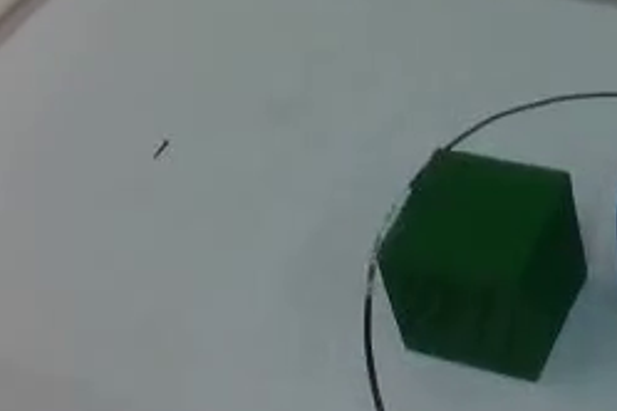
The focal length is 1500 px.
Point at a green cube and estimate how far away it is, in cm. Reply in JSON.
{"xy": [479, 256], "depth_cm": 46.8}
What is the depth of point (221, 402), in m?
0.510
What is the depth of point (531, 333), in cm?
48.3
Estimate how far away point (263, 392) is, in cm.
51.0
